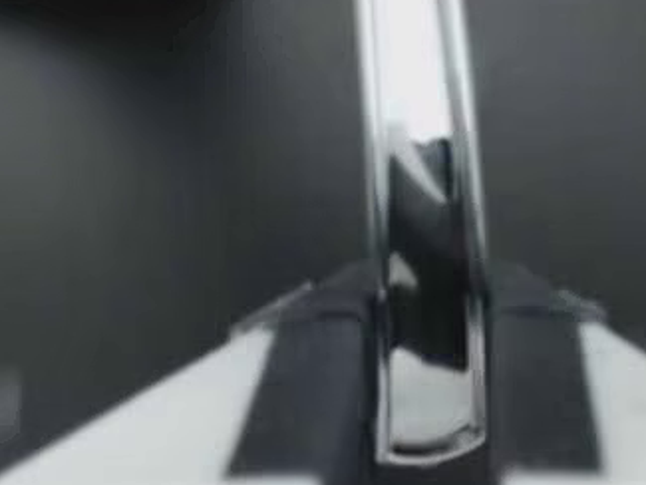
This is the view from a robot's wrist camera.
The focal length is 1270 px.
Input: Is the distance from the camera to point (x=641, y=189) smaller than the distance from the camera to point (x=472, y=46)?
Output: yes
Input: Range to point (x=136, y=44), in mm?
Output: around 745 millimeters
Input: distance from camera to point (x=543, y=140), in mm?
Output: around 622 millimeters
Input: depth of point (x=195, y=277)
Give it in mm.
Output: around 602 millimeters
Input: What's the distance to point (x=122, y=243) from the camera position, in mm?
Output: around 628 millimeters
Input: Let me know the depth of point (x=88, y=154). Give it in mm.
Output: around 682 millimeters
Input: Compute the norm of the vector from point (x=122, y=243) to point (x=136, y=44). Give it in mm.
Output: around 163 millimeters
